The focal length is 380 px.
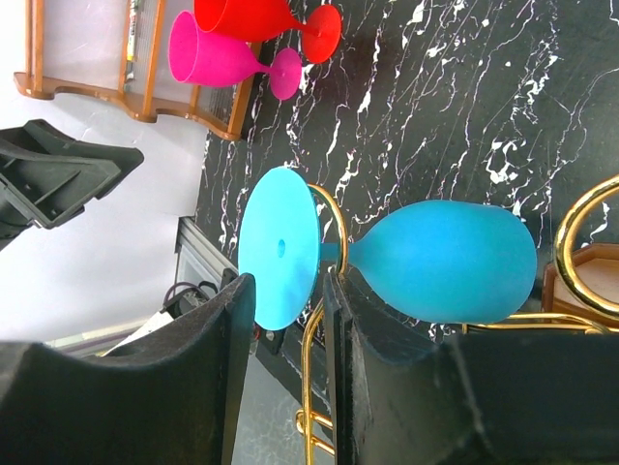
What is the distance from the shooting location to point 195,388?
7.2cm

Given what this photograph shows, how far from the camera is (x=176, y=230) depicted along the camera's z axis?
0.887m

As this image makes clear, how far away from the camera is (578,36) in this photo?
0.309 metres

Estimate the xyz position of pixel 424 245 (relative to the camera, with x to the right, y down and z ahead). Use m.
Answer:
(0.062, 0.005, 0.207)

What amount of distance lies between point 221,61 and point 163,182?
1.360 feet

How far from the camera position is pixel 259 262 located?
19.2cm

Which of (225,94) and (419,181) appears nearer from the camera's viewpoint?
(419,181)

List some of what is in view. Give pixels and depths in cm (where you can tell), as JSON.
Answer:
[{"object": "foot disc", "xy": [280, 247], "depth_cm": 17.9}, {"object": "gold wire", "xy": [341, 224]}, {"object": "blue bowl", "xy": [445, 261], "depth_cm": 20.6}]

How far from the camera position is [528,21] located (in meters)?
0.334

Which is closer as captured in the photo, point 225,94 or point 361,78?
point 361,78

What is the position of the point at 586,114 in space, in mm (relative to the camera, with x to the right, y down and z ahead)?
(227, -100, 310)

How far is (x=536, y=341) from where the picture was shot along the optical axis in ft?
0.113

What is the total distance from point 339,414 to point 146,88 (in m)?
0.593

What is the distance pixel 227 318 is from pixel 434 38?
1.332 ft

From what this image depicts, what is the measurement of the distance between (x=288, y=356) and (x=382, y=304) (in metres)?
0.231

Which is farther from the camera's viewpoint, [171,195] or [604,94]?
[171,195]

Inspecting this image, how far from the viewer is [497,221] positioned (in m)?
0.227

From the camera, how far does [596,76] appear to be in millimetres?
303
